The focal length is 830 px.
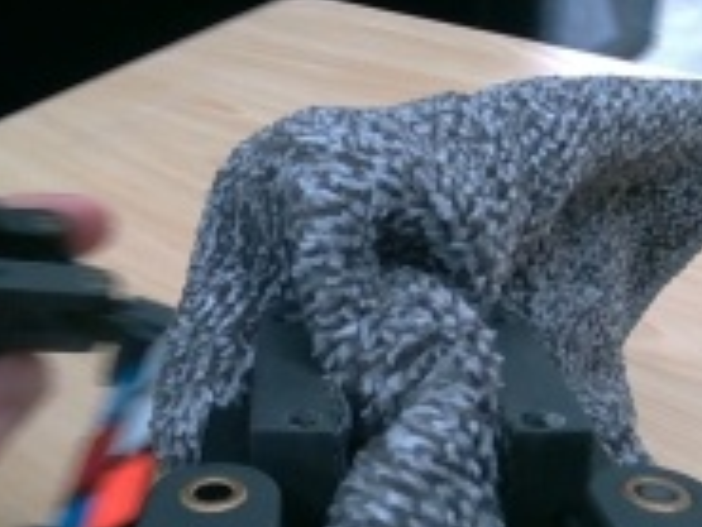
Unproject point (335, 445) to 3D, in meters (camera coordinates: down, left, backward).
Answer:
(0.016, 0.001, -0.074)

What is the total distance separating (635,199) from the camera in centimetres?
11.9

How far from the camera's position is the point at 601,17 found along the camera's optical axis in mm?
2026

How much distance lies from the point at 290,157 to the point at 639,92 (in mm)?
53

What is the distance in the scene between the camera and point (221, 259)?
9.5cm

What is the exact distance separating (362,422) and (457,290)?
2.0 centimetres

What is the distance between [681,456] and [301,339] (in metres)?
0.231

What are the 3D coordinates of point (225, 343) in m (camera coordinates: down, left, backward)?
(0.009, 0.014, -0.091)

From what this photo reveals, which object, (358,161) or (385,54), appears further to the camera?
(385,54)

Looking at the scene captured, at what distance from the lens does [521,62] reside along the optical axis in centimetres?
55.7

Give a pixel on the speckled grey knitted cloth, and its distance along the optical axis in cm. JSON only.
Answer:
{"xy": [464, 259], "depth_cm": 9.0}

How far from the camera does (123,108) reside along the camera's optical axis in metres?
0.542

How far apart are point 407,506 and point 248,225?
0.126 ft

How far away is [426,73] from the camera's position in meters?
0.554

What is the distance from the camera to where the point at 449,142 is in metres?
0.094

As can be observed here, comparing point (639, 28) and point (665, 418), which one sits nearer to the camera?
point (665, 418)

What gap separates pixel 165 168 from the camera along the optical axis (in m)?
0.470
